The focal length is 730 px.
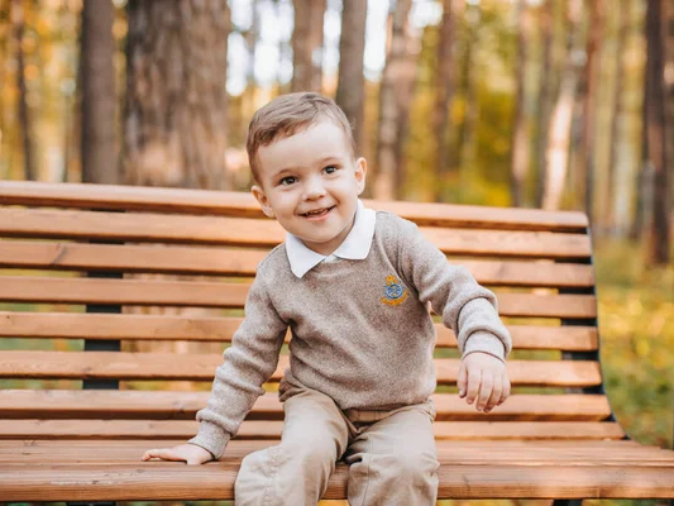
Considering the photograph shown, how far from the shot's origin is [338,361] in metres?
2.09

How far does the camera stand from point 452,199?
15.5 m

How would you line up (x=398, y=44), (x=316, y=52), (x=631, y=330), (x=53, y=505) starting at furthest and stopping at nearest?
(x=316, y=52) → (x=398, y=44) → (x=631, y=330) → (x=53, y=505)

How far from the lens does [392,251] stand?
2.13 metres

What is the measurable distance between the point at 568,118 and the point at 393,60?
293 centimetres

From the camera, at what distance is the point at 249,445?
2385 millimetres

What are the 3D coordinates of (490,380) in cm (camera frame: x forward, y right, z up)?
(176, 37, -31)

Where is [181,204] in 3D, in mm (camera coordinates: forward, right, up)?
(2735, -583, 182)

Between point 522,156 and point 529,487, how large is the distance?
1463cm

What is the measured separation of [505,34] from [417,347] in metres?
21.8

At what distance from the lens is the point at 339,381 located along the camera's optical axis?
6.84ft

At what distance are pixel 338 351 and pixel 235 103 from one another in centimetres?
2361

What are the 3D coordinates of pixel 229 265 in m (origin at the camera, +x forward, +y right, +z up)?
(2.73, -0.40, -0.05)

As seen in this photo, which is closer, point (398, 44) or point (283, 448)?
point (283, 448)

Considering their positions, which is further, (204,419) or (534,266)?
(534,266)

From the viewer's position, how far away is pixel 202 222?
274 cm

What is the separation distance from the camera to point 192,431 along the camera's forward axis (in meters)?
2.50

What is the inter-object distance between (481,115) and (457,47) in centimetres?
513

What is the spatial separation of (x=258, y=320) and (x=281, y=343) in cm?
11

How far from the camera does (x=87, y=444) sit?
2296mm

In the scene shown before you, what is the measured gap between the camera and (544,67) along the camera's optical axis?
1781cm

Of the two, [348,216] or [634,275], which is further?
[634,275]

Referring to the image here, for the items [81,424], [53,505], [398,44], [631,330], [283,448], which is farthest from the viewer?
[398,44]
